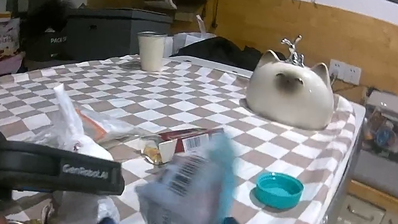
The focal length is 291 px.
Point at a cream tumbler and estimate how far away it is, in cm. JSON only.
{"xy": [151, 51], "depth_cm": 76.1}
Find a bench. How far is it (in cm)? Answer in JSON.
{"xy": [102, 84], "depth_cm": 64.1}
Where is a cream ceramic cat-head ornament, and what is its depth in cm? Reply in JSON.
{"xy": [291, 97], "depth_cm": 48.1}
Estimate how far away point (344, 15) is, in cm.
114.5
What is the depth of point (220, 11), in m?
1.57
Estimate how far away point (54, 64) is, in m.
1.87
